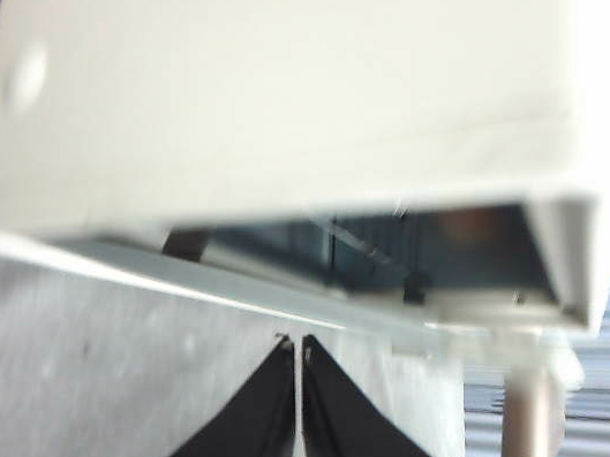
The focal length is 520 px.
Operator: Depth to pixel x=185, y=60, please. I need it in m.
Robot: It's 0.126 m away.
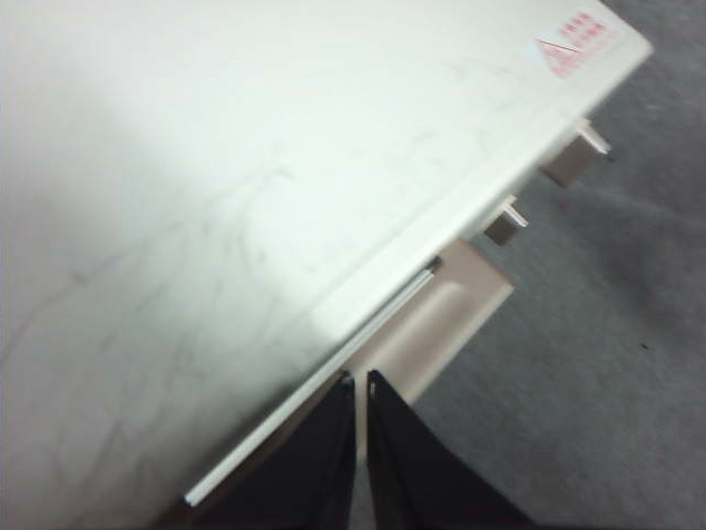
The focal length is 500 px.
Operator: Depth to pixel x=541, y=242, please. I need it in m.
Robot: It's 0.430 m away.
